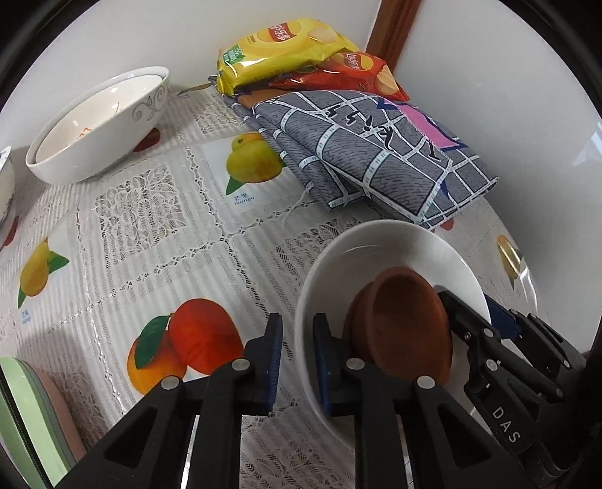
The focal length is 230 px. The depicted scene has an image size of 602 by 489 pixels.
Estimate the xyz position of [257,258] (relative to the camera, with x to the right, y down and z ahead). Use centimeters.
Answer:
(-2.7, -0.3, 16.0)

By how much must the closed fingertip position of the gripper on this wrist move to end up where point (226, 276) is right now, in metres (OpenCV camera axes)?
(-0.047, -0.025, 0.021)

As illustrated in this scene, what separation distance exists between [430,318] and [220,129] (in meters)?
0.264

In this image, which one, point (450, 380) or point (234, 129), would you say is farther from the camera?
point (234, 129)

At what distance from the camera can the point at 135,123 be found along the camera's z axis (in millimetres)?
143

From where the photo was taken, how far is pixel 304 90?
262 mm

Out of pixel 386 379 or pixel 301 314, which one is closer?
pixel 386 379

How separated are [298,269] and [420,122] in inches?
10.11

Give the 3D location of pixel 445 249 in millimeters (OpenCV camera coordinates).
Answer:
(91, -8, 122)

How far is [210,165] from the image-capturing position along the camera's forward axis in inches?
7.42

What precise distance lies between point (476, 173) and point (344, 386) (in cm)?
29.7

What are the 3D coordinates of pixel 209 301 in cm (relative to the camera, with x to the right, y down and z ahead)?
(-5.7, 2.6, 14.2)

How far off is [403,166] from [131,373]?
229 mm

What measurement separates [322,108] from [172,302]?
0.218m

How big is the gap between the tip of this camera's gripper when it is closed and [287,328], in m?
0.016

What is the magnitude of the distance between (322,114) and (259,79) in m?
0.127

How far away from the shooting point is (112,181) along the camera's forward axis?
16.4 cm

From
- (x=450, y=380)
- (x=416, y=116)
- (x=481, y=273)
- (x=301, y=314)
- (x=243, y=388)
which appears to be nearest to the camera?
(x=243, y=388)

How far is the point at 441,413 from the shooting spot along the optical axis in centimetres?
5.2

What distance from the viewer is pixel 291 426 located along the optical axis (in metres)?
0.117

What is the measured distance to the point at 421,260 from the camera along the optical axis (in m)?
0.133

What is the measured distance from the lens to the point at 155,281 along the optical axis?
140mm

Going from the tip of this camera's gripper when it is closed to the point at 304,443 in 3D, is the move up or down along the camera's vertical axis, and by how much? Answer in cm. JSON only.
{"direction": "down", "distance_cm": 7.9}

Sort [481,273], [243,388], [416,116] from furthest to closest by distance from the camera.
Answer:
[416,116] → [481,273] → [243,388]

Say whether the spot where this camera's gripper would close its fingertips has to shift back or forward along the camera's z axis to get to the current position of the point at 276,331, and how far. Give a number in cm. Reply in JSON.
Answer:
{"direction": "back", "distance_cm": 3.3}

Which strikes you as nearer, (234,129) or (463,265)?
(463,265)

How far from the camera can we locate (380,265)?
0.439ft
